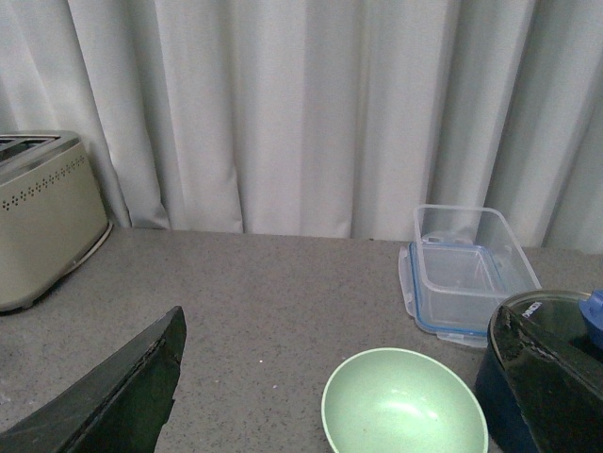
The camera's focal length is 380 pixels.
- Can you see the green bowl?
- Yes.
- Does the point at (51, 172) sit beyond the 96 centimeters mark from the camera?
- No.
